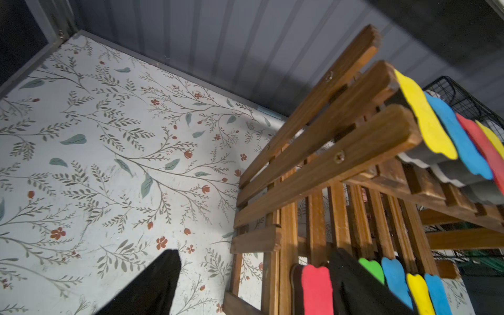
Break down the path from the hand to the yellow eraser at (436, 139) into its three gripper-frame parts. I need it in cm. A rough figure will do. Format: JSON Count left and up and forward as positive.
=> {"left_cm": -12, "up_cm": 5, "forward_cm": 4}
